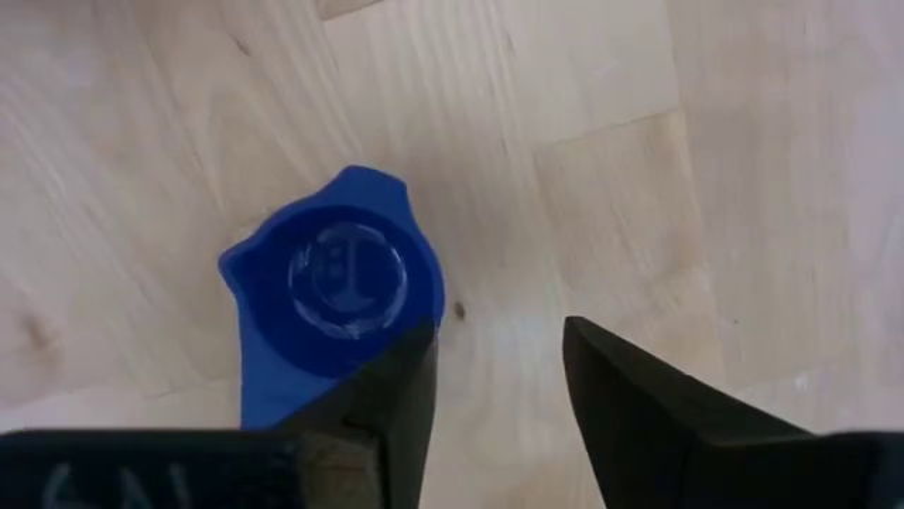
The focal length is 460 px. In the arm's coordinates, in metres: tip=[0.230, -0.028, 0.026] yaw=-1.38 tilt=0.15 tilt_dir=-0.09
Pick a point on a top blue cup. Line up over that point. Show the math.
Top blue cup: pixel (334, 276)
Spot straight below the gripper: (483, 292)
Offset right in the picture ~ -0.045 m
Offset up in the picture ~ 0.007 m
Picture right, in the arm's axes = (cos(yaw), sin(yaw)) = (cos(-1.38), sin(-1.38)) = (0.190, -0.982)
Picture up, in the arm's axes = (-sin(yaw), cos(yaw)) = (0.982, 0.190)
Move = offset right * picture right + offset up * picture up = -0.045 * (0.190, -0.982) + 0.007 * (0.982, 0.190) = (-0.002, 0.046) m
New position = tip + move = (0.230, -0.028) + (-0.002, 0.046) = (0.228, 0.018) m
Length of the move = sqrt((-0.002)**2 + 0.046**2) = 0.046 m
Lined up to begin with (within 0.02 m)? 0.046 >= 0.02, so no
